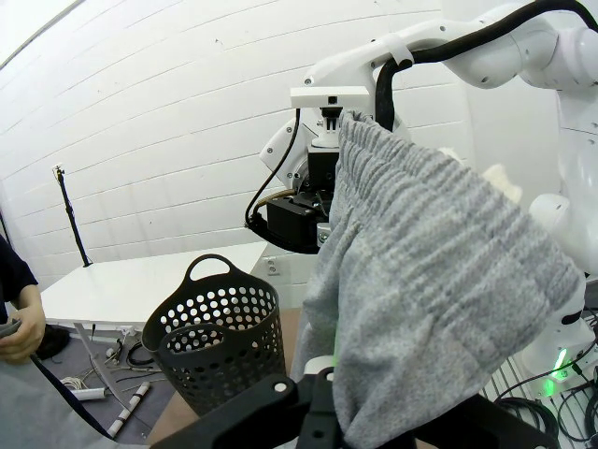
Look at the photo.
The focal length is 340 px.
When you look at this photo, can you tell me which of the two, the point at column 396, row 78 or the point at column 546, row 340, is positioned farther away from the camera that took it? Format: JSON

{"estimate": "point at column 396, row 78"}

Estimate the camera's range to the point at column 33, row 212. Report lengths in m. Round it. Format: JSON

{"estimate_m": 2.1}

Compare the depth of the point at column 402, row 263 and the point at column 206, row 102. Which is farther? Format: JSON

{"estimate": "point at column 206, row 102"}

